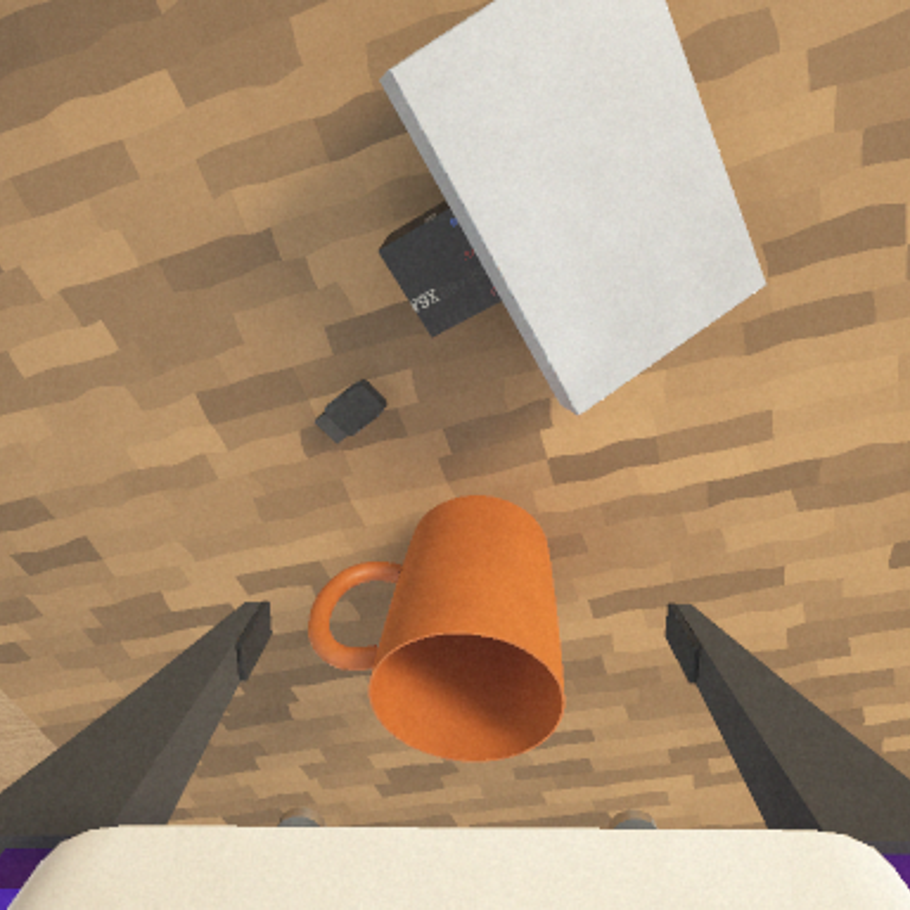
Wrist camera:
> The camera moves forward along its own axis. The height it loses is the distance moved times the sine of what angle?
roughly 58°
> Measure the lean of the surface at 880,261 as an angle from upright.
roughly 90°
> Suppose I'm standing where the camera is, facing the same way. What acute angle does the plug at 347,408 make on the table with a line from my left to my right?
roughly 41°
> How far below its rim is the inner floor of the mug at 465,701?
roughly 3.7 inches
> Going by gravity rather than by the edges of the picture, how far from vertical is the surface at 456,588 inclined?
roughly 2°
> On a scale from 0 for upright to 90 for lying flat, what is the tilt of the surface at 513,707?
roughly 1°
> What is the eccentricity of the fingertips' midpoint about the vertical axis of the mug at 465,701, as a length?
roughly 5.6 inches
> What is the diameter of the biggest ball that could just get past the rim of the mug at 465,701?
roughly 3.2 inches
